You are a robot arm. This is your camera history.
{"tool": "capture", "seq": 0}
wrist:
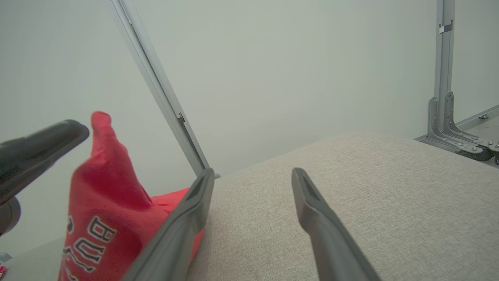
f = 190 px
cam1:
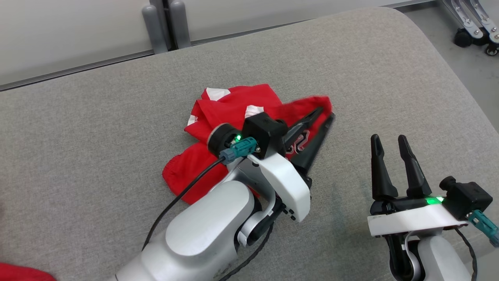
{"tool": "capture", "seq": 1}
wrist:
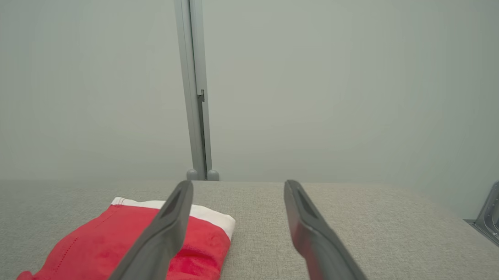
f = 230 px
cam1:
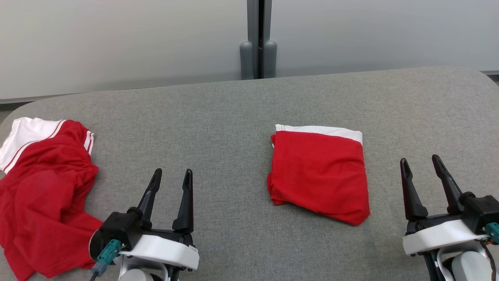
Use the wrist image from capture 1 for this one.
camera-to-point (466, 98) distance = 654 millimetres
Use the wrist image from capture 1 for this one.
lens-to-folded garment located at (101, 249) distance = 183 millimetres
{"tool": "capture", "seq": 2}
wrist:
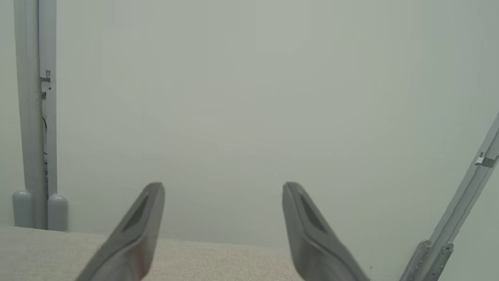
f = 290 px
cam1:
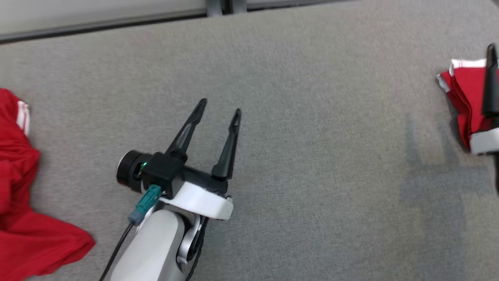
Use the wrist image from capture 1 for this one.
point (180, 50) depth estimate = 640 millimetres
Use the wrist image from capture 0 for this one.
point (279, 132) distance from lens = 736 millimetres
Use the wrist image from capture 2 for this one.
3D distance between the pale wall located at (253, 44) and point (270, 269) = 403 millimetres
